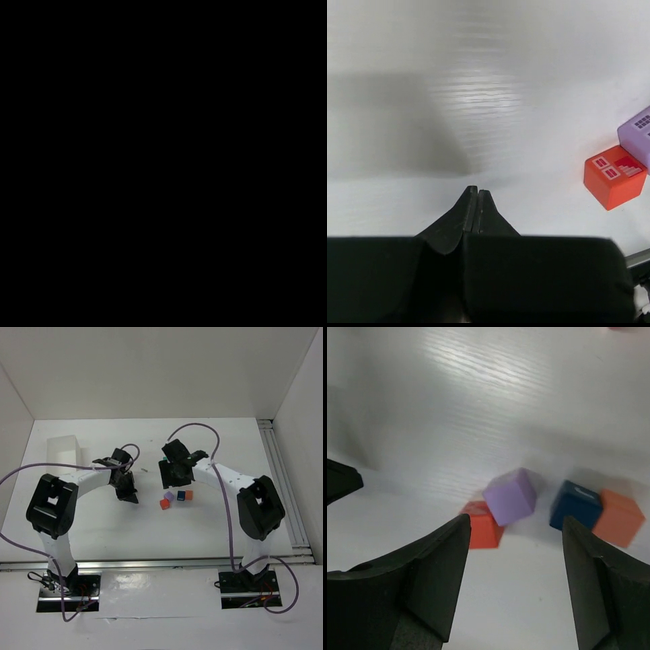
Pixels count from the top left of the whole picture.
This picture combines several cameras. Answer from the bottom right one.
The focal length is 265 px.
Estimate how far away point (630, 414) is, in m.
0.189
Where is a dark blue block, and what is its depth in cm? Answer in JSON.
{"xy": [575, 504], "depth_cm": 18.7}
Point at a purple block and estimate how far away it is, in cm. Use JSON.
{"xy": [511, 496], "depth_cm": 19.2}
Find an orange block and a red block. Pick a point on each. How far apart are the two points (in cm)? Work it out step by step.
Orange block: pixel (618, 517), depth ≈ 18.7 cm
Red block: pixel (482, 525), depth ≈ 20.3 cm
Gap across the image ≈ 9.9 cm
Depth gap = 20.3 − 18.7 = 1.6 cm
Straight-line distance = √(gap across the image² + depth gap²) = √(9.9² + 1.6²) = 10.0 cm
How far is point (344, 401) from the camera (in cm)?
21.0
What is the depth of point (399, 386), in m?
0.200
